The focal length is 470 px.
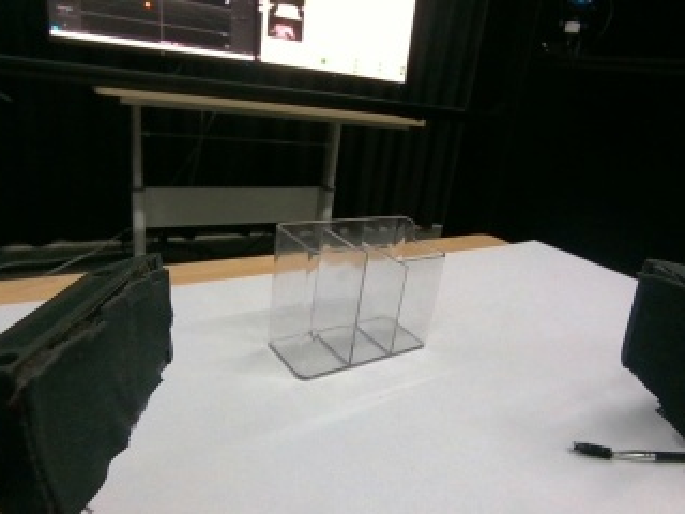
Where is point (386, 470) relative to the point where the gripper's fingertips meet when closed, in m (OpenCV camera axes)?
(0.013, 0.116, 0.156)

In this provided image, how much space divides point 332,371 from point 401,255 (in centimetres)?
12.1

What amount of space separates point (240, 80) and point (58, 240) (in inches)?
42.48

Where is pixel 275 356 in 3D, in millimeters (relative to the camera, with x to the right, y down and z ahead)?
(-52, 78, 364)

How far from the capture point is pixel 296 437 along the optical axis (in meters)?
0.285

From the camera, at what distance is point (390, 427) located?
303 millimetres

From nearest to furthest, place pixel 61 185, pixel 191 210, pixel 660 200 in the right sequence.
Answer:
pixel 660 200, pixel 191 210, pixel 61 185

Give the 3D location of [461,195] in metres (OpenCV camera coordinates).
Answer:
(0.433, -0.222, 1.681)

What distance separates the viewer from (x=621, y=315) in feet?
1.719

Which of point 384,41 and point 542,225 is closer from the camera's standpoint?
point 542,225

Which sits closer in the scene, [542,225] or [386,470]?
[386,470]

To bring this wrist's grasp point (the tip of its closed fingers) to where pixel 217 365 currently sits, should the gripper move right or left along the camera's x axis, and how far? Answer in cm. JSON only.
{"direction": "left", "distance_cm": 10.4}

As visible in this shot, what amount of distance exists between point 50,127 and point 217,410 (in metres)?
1.987

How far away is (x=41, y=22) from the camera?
1.552 meters

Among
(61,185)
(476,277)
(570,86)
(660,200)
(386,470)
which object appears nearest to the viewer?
(386,470)

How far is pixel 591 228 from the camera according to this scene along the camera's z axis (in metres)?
1.379

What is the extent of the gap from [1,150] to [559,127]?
2.018 m

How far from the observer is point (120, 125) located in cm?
198.3

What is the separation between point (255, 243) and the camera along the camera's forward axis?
7.697 feet

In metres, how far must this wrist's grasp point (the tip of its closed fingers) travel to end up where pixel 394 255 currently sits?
0.301

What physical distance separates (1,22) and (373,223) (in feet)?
5.734

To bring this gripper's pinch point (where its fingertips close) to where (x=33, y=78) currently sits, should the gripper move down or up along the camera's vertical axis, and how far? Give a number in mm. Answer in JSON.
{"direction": "up", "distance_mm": 354}

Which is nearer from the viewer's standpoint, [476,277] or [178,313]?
[178,313]

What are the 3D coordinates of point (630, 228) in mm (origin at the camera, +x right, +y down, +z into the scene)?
(810, -81, 1280)

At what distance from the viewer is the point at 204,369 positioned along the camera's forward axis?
1.108 feet

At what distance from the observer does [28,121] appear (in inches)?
71.13

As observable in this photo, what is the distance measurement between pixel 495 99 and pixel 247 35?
866 mm
